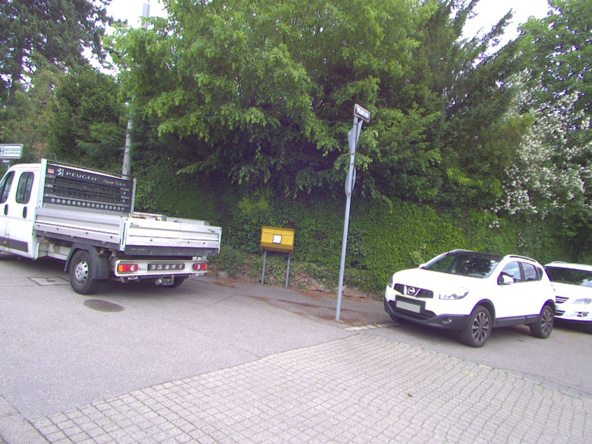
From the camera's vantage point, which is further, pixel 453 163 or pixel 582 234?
pixel 582 234

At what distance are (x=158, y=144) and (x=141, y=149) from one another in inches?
42.8

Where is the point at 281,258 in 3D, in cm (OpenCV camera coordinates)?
(-39, 95, 973)

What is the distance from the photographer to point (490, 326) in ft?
20.5

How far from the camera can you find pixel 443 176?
9.58 meters

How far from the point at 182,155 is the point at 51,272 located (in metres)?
4.13

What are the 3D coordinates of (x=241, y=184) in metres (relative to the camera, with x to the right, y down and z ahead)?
(-1.47, -0.96, 9.73)

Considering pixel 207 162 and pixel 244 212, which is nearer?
pixel 207 162

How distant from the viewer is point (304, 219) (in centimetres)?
963

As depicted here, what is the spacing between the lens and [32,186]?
7.33 meters

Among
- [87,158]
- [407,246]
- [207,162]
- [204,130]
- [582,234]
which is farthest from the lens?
[582,234]

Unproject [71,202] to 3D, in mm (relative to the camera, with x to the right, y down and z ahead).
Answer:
(-4634, -384, 7531)

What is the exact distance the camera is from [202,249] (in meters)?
6.82

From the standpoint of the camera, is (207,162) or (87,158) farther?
(87,158)

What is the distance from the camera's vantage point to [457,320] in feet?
19.2

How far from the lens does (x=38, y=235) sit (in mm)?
6964

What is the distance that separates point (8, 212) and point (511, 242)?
13015mm

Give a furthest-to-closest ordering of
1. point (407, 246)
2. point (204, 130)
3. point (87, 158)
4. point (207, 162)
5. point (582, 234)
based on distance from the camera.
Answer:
1. point (582, 234)
2. point (87, 158)
3. point (407, 246)
4. point (207, 162)
5. point (204, 130)

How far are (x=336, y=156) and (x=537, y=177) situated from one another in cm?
572

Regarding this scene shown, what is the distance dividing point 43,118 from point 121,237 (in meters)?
10.7

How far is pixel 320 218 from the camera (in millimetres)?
9586

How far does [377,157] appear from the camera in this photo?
8262 millimetres

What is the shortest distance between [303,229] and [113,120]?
7603 mm
